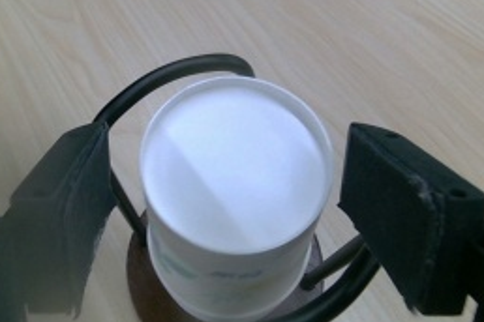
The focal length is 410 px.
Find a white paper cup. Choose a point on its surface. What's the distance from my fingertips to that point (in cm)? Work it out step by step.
Where the fingertips would meet: at (222, 148), depth ≈ 11.2 cm
White paper cup: at (237, 161), depth ≈ 11.8 cm
Forward = object depth - fingertip depth = 11.8 - 11.2 = 0.6 cm
Right of the fingertips ≈ 0.5 cm
Down from the fingertips ≈ 0.4 cm
Total distance = √(forward² + right² + down²) = √(0.6² + 0.5² + 0.4²) = 0.9 cm
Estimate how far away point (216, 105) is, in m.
0.127
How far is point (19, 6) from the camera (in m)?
0.349
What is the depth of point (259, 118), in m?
0.124
